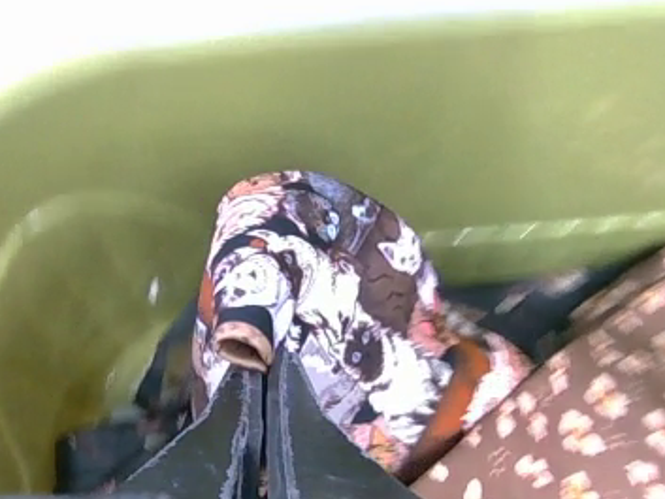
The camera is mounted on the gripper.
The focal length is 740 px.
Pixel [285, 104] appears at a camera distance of 19.0 cm.
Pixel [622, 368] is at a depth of 25.4 cm.
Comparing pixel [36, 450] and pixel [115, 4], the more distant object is pixel [36, 450].
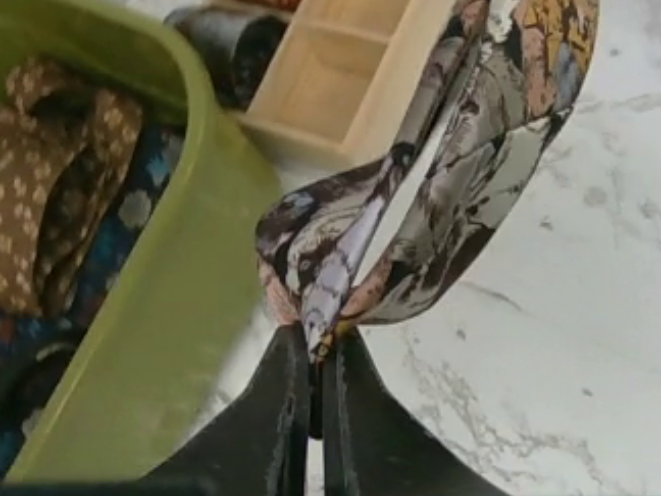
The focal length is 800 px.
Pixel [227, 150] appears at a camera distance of 42.6 cm.
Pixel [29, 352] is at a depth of 51.5 cm.
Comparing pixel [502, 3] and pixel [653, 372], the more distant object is pixel [653, 372].
